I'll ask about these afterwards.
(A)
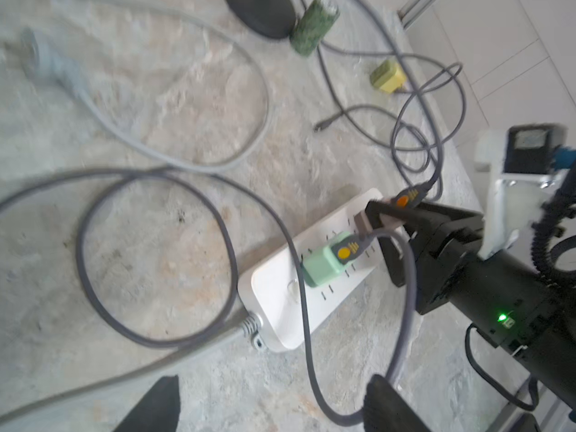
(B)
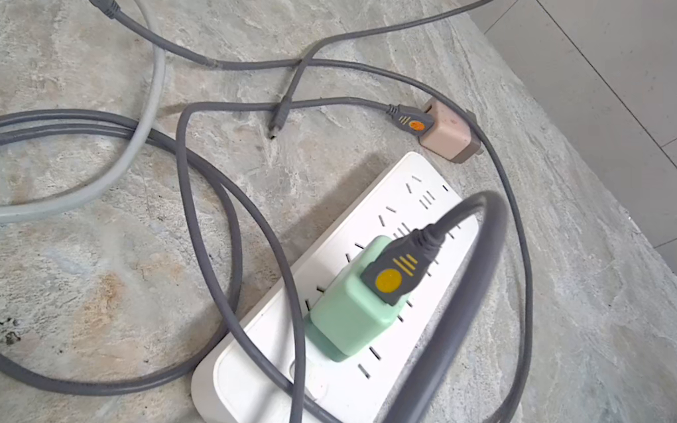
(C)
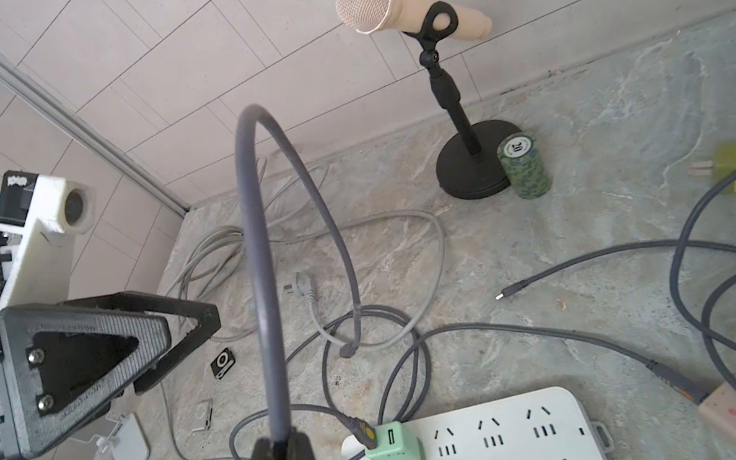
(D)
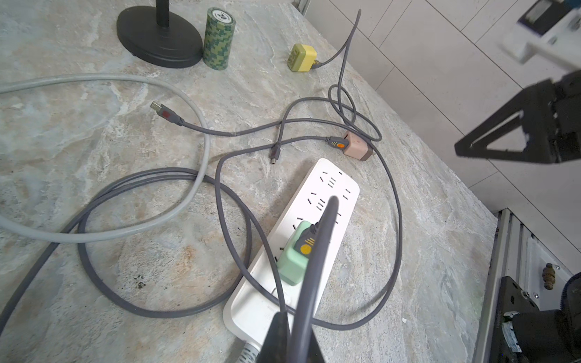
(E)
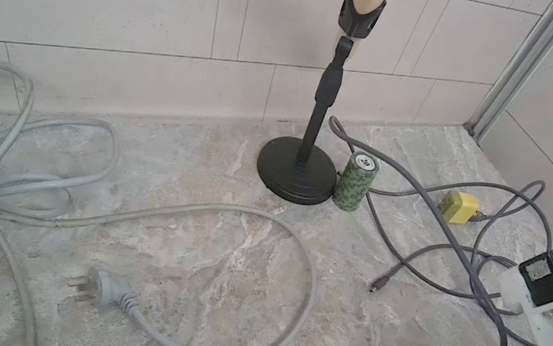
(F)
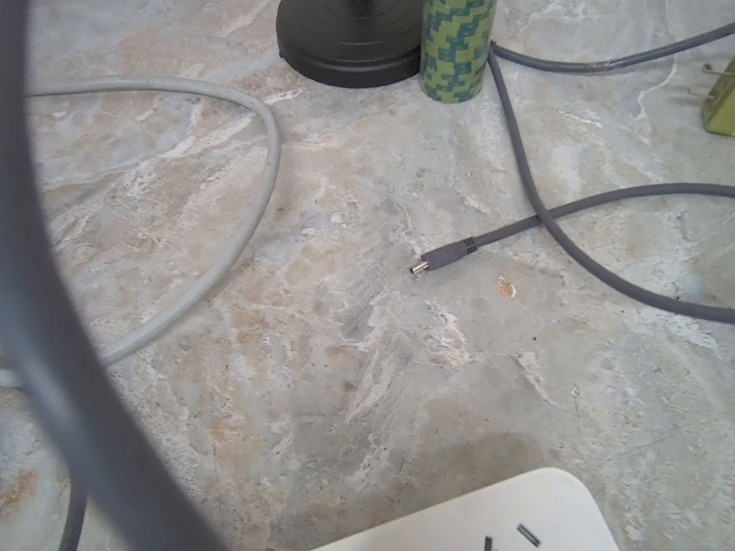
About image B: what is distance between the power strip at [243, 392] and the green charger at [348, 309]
around 53 mm
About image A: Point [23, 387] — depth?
around 178 mm
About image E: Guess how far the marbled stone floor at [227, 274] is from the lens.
around 435 mm
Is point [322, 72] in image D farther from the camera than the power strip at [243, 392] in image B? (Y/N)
Y
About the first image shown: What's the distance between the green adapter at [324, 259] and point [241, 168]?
around 128 mm
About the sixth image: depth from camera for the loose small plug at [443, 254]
around 208 mm
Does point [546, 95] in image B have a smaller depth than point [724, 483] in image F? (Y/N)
N
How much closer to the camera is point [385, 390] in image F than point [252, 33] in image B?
156 mm
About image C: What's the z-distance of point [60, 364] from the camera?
around 187 mm
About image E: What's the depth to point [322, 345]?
around 405 mm
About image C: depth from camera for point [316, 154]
around 803 mm
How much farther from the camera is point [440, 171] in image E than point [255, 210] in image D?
407 mm
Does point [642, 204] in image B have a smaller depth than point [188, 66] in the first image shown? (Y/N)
N
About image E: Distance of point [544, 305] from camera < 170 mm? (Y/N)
N
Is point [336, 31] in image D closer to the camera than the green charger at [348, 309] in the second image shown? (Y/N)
N
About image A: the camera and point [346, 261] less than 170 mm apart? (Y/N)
N
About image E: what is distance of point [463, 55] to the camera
around 721 mm
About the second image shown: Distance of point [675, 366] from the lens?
around 457 mm
